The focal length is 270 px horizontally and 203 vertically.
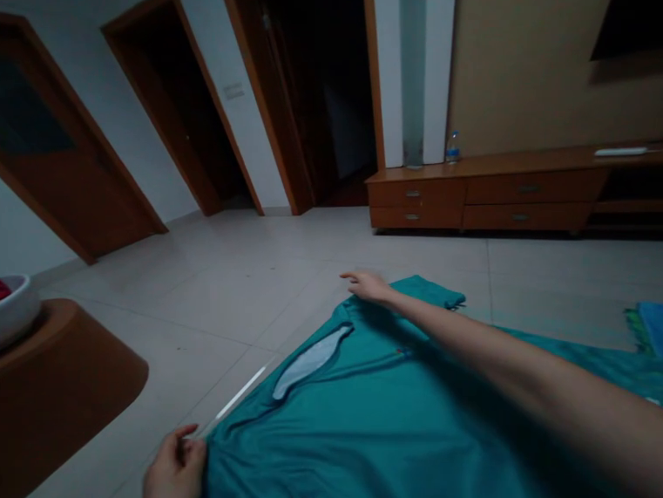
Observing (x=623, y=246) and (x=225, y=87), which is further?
(x=225, y=87)

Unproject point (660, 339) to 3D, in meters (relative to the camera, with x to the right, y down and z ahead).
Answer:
(0.477, 0.176, 0.436)

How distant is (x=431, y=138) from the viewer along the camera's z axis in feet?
5.674

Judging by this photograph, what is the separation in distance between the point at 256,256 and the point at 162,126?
2.105 meters

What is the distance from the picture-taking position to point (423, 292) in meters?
0.596

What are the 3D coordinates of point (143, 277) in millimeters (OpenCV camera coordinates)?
(-1369, 271, 1839)

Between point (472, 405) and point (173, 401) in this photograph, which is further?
point (173, 401)

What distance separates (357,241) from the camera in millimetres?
1862

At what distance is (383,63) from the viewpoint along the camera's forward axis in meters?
1.551

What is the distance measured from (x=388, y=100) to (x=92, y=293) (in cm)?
250.0

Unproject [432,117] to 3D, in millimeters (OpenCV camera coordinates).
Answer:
(562, -988, 1665)

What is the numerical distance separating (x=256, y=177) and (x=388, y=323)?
92.87 inches

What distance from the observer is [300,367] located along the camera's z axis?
1.458 feet

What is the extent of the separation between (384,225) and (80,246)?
8.063 ft

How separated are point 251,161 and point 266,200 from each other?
46.6 cm

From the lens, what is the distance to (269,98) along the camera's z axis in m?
2.042

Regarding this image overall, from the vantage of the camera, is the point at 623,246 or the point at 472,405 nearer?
the point at 472,405

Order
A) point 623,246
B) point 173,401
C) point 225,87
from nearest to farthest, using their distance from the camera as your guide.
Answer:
1. point 173,401
2. point 623,246
3. point 225,87

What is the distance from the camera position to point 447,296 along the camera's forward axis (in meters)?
0.575

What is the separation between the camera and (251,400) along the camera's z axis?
0.392 meters

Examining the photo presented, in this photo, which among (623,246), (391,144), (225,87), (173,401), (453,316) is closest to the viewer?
(453,316)

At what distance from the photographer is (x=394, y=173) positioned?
6.443ft

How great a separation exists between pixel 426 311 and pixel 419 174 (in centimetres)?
165.8
